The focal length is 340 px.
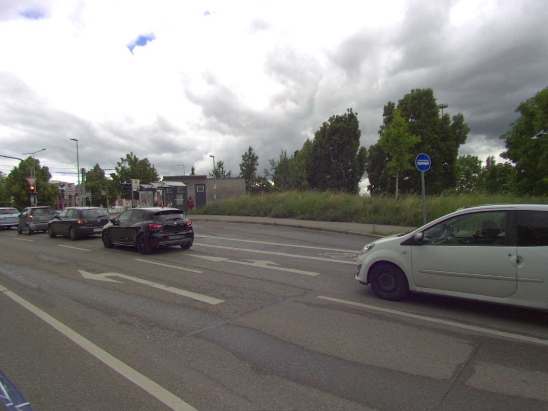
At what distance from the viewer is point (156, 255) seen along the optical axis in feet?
32.9

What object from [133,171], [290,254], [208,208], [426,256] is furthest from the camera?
[133,171]

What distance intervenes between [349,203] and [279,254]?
1171 centimetres

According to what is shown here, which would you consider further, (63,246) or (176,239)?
(63,246)

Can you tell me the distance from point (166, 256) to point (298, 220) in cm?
1184

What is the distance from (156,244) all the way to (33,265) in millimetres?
3205

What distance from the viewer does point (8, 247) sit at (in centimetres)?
1357

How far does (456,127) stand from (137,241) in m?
23.7

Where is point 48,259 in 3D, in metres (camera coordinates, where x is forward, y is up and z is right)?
(9.91, -1.56, -6.66)

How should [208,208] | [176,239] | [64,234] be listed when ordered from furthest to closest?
[208,208] > [64,234] > [176,239]

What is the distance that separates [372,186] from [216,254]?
67.1 feet

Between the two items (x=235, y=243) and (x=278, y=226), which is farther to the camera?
(x=278, y=226)

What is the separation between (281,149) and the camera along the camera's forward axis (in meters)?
34.2

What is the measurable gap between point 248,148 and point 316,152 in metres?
6.89

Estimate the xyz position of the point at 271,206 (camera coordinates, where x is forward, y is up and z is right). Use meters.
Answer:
(24.48, -0.06, -0.22)

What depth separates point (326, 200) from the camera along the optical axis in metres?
21.4

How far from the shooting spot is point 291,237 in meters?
13.8

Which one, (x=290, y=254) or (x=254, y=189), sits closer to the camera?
(x=290, y=254)

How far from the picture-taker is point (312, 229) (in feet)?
54.7

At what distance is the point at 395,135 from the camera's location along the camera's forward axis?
757 inches

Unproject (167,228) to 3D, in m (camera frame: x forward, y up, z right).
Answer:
(10.42, -0.69, -3.27)

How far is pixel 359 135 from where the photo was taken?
33.5m

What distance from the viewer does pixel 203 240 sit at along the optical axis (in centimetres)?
1360
